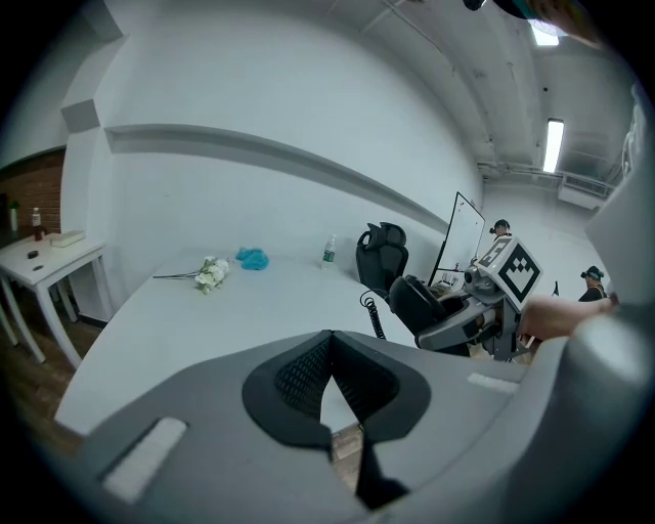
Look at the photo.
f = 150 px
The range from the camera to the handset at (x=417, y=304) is 17.9cm.
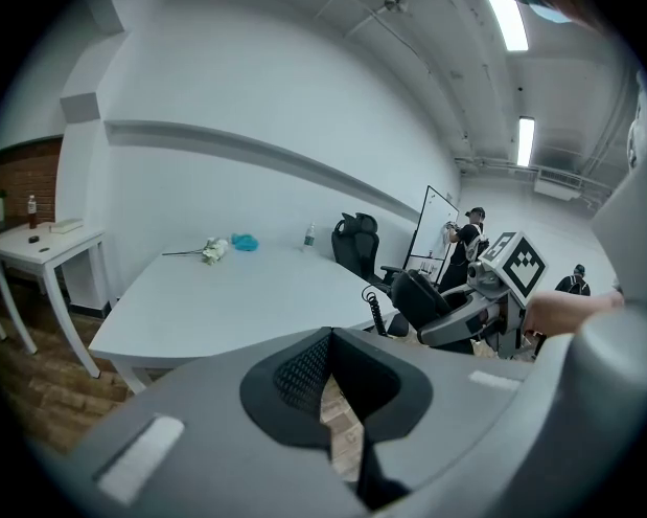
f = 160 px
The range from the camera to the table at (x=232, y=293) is 45.9cm.
